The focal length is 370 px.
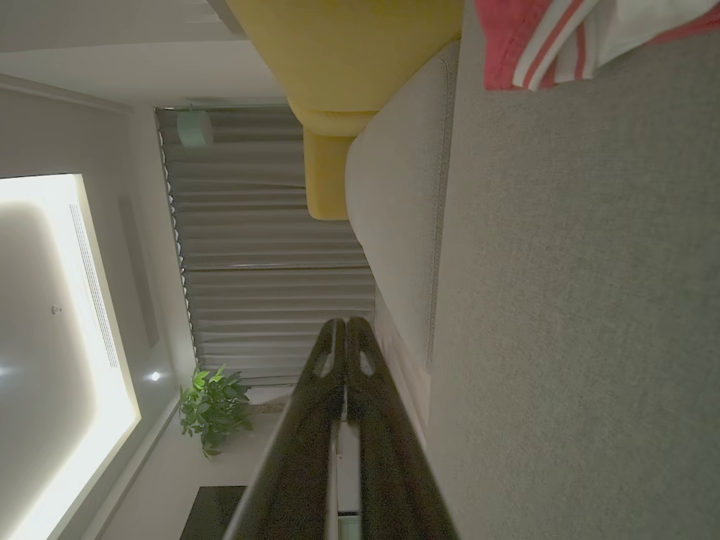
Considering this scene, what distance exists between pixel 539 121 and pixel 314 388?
8.27 inches

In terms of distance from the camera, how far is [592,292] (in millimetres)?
172

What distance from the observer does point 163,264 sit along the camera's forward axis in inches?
145.02

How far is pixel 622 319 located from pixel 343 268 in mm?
3750

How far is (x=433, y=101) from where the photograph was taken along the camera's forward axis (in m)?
0.584

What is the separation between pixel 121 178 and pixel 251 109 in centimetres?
131.0

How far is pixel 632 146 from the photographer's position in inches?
6.07

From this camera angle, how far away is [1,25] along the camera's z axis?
1520 mm

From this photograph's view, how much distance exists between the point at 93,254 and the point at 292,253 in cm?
172.1

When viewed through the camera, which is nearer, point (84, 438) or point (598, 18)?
point (598, 18)

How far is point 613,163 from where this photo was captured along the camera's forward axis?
0.164 metres

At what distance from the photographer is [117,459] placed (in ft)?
9.535

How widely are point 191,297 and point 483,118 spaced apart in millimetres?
4041

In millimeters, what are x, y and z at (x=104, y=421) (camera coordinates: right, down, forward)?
(-2206, 1308, 2976)

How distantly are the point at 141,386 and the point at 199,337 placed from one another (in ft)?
2.532

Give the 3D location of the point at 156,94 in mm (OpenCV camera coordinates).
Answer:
(-1496, -1291, 2736)

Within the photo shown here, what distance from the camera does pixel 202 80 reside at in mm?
2318

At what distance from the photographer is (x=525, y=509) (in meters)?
0.217

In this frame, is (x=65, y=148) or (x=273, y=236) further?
(x=273, y=236)

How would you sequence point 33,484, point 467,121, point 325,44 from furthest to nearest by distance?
point 33,484 → point 325,44 → point 467,121

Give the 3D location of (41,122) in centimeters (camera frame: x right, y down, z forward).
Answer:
(-208.4, -97.1, 235.3)

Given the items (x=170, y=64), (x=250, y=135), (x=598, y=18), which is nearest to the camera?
(x=598, y=18)

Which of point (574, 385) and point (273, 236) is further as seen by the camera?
point (273, 236)
